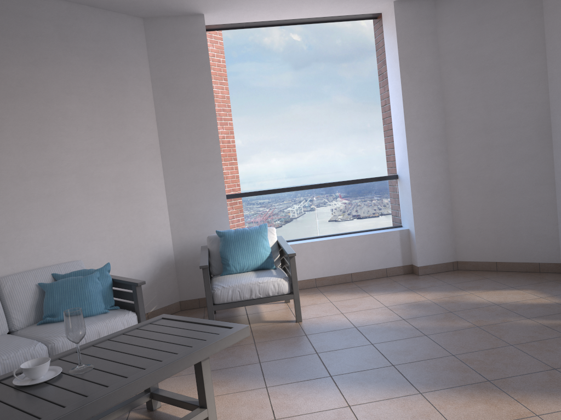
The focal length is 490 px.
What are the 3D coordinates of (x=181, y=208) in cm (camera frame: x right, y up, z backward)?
(-99, 1, -485)

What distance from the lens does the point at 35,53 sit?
385cm

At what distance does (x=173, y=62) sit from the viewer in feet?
15.6

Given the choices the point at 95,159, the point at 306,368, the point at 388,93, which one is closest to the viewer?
the point at 306,368

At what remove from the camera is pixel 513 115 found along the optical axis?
4.78 m

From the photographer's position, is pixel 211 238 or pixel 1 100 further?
pixel 211 238

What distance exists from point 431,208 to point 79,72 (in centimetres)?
369

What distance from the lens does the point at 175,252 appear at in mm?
4866

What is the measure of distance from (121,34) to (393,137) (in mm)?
3023

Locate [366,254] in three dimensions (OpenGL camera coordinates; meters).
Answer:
(0.94, -0.49, -5.30)

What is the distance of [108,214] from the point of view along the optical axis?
14.1 feet

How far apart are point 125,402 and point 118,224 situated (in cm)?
204

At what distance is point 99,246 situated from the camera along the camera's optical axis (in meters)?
4.21

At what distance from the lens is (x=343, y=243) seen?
5.26 m

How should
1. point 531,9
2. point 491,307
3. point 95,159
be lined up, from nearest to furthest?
1. point 491,307
2. point 95,159
3. point 531,9

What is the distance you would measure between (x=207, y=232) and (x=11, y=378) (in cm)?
276

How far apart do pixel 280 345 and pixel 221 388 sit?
73 cm

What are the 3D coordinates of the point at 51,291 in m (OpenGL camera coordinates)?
(-1.63, -0.58, -3.46)

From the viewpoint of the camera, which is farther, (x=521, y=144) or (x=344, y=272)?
(x=344, y=272)

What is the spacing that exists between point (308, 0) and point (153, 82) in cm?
171

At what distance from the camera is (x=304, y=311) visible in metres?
4.40

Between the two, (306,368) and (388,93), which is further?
(388,93)

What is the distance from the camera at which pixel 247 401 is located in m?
2.76
